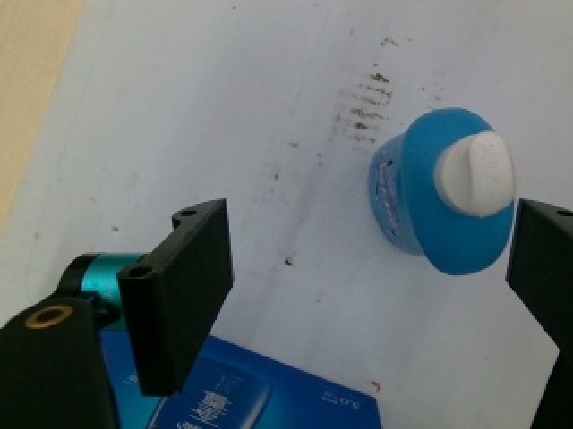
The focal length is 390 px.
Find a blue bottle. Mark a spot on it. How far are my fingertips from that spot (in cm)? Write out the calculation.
Where the fingertips would meet: pixel (370, 240), depth ≈ 11.4 cm
Blue bottle: pixel (444, 195), depth ≈ 16.0 cm
Ahead = object depth − fingertip depth = 16.0 − 11.4 = 4.6 cm
Right of the fingertips ≈ 3.5 cm
Down from the fingertips ≈ -1.5 cm
Distance = √(ahead² + right² + down²) = √(4.6² + 3.5² + (-1.5)²) = 6.0 cm
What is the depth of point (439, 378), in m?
0.350
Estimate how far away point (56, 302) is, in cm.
6.7
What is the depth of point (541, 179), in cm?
34.8
